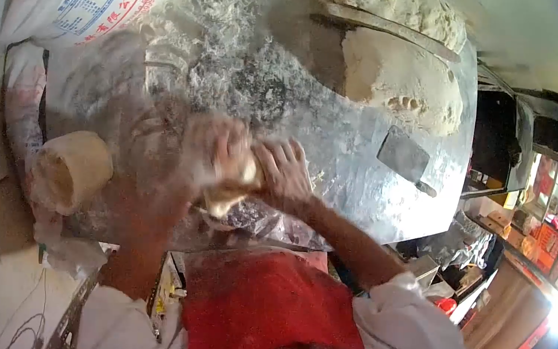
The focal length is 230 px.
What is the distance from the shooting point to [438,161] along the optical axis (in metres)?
0.610

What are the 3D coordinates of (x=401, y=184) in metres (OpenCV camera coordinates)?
(0.354, 0.031, 0.589)

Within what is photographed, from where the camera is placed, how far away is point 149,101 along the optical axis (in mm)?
398

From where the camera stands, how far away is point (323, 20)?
420 millimetres

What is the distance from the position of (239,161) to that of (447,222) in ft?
2.780

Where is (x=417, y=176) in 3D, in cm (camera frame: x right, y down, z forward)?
(41.0, 0.8, 58.3)

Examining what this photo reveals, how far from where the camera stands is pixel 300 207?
0.409 metres

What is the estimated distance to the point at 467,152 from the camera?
0.641 m

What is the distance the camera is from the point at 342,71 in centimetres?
46.6

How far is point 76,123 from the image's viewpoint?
333 mm

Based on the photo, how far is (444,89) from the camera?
0.408 m

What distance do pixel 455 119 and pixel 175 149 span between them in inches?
27.77

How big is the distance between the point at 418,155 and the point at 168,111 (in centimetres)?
65.3

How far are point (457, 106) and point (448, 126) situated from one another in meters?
0.066

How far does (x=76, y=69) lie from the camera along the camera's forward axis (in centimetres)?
32.3

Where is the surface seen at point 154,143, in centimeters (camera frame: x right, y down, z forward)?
(-26.2, -6.5, 42.8)

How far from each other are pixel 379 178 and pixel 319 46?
14.37 inches
